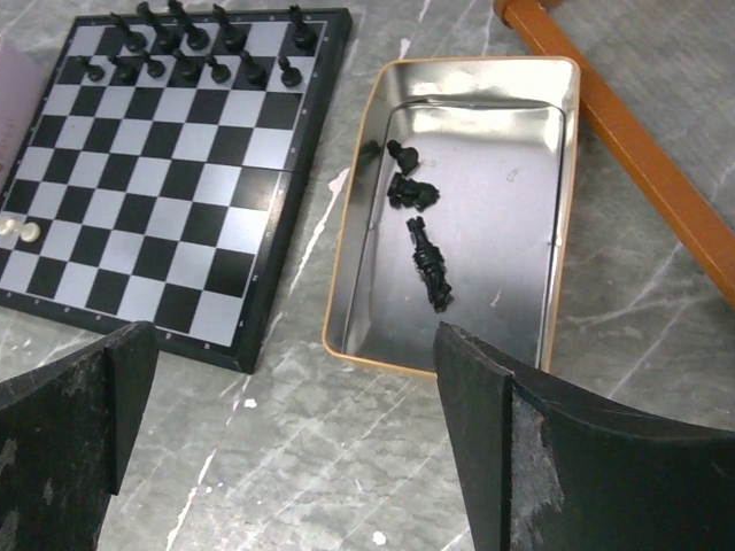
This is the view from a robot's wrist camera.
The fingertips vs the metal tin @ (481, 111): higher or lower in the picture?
Lower.
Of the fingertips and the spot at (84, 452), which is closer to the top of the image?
The fingertips.
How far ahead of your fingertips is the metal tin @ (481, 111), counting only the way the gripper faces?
8.6 in forward.
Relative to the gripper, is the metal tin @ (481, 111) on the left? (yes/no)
no
